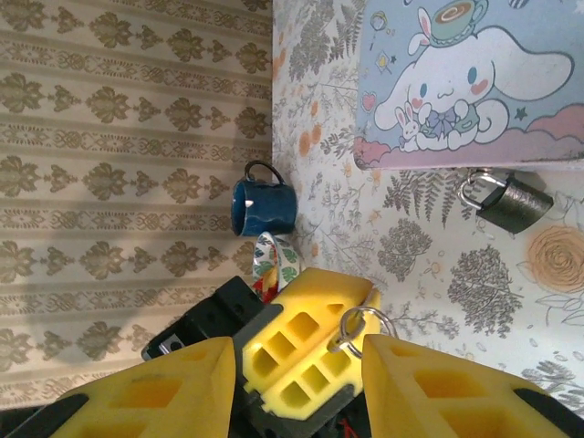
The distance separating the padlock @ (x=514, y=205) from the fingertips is 18.0 cm.
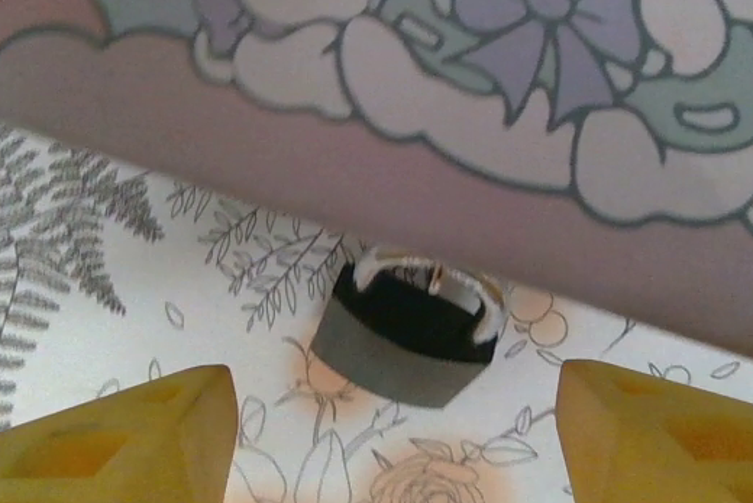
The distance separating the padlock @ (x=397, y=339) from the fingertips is 2.5 cm.
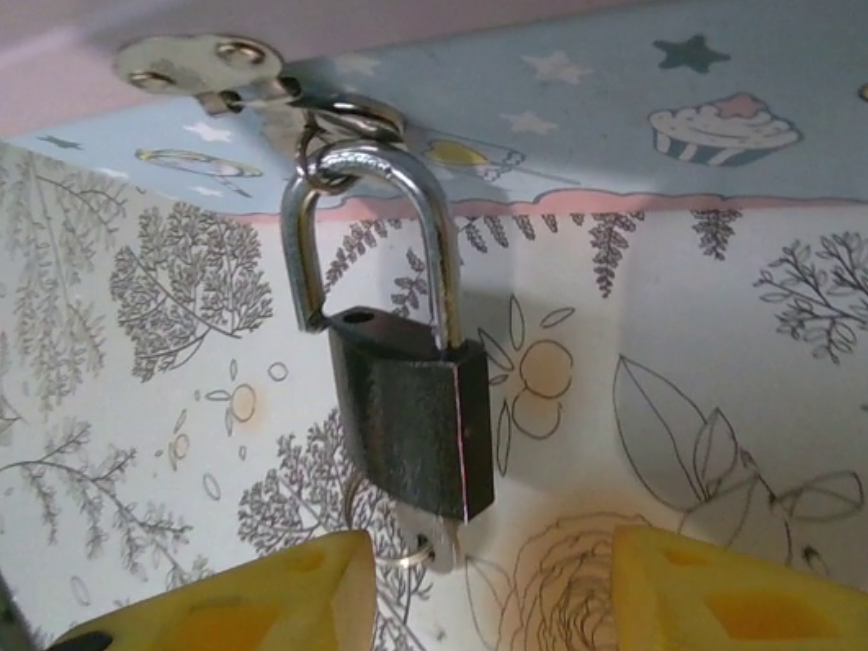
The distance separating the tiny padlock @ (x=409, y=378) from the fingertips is 2.9 cm.
